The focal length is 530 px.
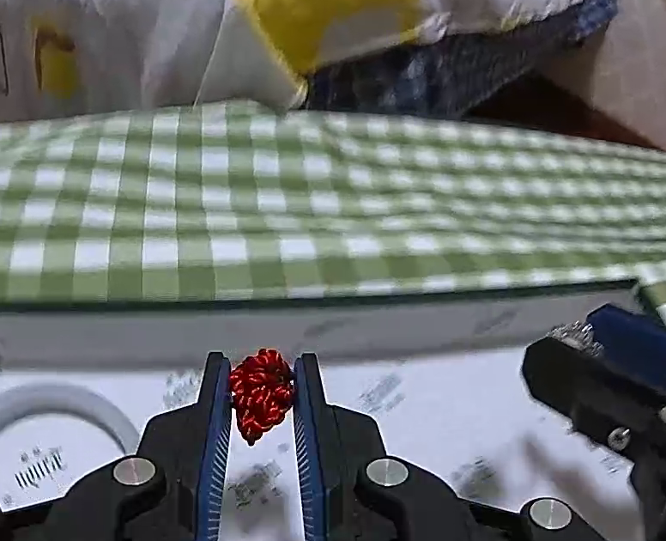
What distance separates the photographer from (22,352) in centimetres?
16.1

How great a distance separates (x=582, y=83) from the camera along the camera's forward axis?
4.812 ft

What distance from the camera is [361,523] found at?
2.90 inches

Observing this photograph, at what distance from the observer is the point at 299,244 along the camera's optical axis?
22.5cm

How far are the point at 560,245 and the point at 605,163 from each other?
0.635ft

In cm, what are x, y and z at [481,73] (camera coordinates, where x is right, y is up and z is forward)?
(22.5, 28.5, 72.5)

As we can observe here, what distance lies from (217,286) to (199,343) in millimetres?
33

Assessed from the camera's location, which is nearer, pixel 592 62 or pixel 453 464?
pixel 453 464

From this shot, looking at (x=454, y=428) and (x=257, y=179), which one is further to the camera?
(x=257, y=179)

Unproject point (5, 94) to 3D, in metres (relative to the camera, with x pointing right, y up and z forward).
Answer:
(-0.397, 0.216, 0.533)

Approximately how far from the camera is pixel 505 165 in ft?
1.188

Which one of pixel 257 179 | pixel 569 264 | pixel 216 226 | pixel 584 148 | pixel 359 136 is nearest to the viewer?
pixel 216 226

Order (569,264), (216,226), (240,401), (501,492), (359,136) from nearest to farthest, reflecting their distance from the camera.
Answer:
(240,401) < (501,492) < (216,226) < (569,264) < (359,136)

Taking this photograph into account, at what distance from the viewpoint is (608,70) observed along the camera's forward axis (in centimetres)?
139.3

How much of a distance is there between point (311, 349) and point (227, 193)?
0.112m

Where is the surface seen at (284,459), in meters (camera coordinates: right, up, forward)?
(-0.015, -0.064, 0.170)

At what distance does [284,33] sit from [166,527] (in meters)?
0.331

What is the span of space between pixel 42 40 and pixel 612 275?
0.514m

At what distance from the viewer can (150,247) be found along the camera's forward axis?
0.211 metres

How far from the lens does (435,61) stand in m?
0.513

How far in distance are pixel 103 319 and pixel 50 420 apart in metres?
0.041

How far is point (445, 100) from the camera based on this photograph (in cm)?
60.3

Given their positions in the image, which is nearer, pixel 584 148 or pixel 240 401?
pixel 240 401
